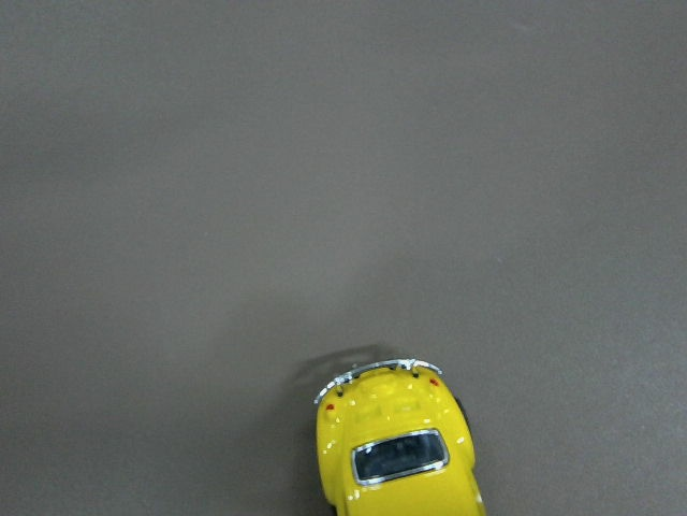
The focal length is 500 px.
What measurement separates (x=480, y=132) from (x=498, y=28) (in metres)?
0.04

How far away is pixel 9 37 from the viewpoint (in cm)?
18.4

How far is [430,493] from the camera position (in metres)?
0.13

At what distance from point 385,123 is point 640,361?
122 millimetres

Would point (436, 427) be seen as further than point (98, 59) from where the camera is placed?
No

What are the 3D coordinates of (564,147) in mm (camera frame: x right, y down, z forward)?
(80, -39, 180)

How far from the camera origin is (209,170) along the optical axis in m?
0.18

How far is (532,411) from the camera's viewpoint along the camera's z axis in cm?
16.9

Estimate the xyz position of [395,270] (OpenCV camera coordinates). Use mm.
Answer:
(18, 5, 174)

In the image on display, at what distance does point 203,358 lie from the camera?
0.562 feet

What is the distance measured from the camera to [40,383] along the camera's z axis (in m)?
0.17

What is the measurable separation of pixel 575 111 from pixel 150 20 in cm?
16.1

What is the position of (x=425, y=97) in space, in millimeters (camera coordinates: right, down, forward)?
(30, -58, 181)

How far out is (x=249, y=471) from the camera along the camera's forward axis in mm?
167

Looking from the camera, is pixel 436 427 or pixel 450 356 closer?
pixel 436 427

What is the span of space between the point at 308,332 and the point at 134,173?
85 mm

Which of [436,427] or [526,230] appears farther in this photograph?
[526,230]

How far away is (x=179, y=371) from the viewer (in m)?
0.17

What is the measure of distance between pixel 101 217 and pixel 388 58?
11.9 cm

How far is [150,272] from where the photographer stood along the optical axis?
0.17m

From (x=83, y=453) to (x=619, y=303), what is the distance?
19.2cm
